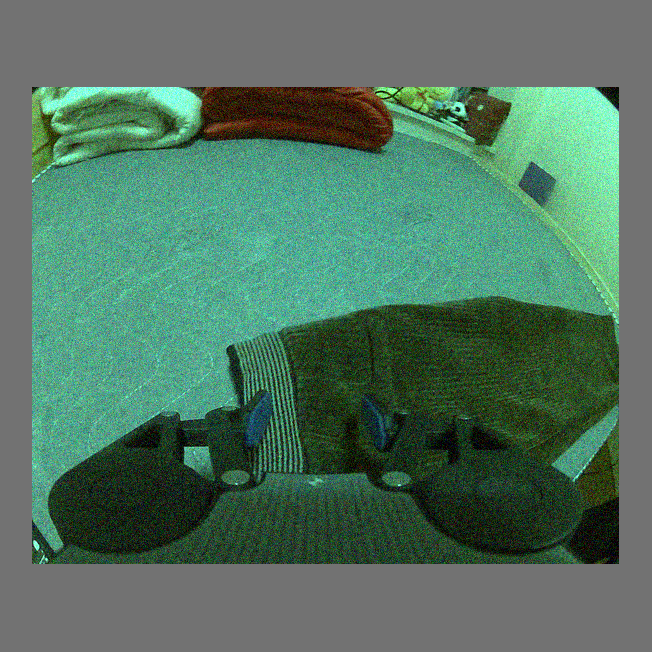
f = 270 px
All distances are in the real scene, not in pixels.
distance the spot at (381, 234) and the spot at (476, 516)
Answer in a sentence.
I'd say 17.2 in.
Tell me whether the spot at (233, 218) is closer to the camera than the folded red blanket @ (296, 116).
yes
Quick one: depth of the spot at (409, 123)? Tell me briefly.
Looks like 42.0 in.
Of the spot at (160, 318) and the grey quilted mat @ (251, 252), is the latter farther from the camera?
yes
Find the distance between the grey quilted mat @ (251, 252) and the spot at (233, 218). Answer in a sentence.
I get 3.5 in.
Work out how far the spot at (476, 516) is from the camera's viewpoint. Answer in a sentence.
The camera is 1.7 in from the spot at (476, 516).
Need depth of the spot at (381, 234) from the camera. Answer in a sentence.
That's 16.6 in.
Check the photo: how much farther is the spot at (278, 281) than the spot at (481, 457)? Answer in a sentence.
The spot at (278, 281) is farther by 9.6 in.
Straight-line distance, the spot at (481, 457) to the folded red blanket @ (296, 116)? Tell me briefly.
~33.7 in
